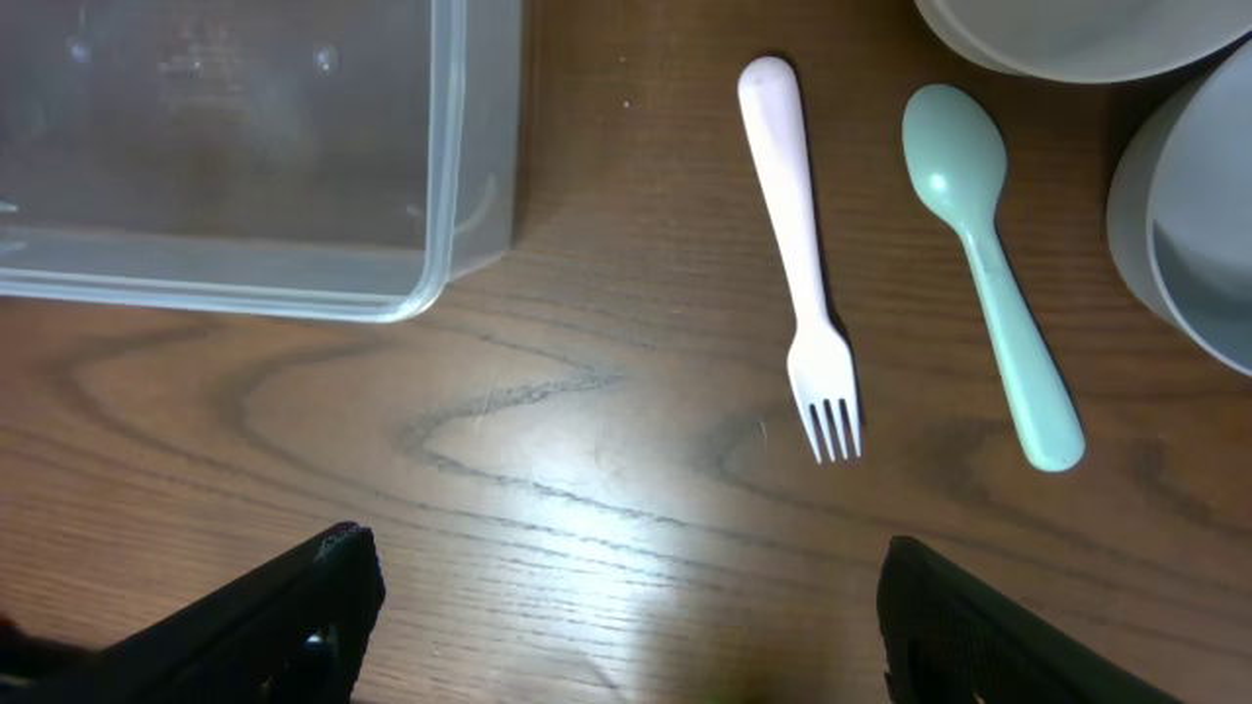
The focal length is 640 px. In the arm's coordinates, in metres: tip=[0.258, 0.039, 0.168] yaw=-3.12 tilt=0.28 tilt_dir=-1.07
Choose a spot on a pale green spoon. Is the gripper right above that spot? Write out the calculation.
Pale green spoon: pixel (953, 145)
Spot straight below the gripper: (678, 355)
Error right in the image ≈ 0.100 m
Error up in the image ≈ 0.084 m
Image right, in the arm's axes = (cos(yaw), sin(yaw)) = (cos(-3.12), sin(-3.12)) = (-1.000, -0.022)
Image up, in the arm's axes = (-sin(yaw), cos(yaw)) = (0.022, -1.000)
Move = error right * image right + error up * image up = 0.100 * (-1.000, -0.022) + 0.084 * (0.022, -1.000) = (-0.098, -0.086) m
Target = tip + move = (0.258, 0.039) + (-0.098, -0.086) = (0.160, -0.047) m
Distance to move = sqrt((-0.098)^2 + (-0.086)^2) = 0.130 m
Lined up (within 0.02 m)? 0.130 >= 0.02, so no
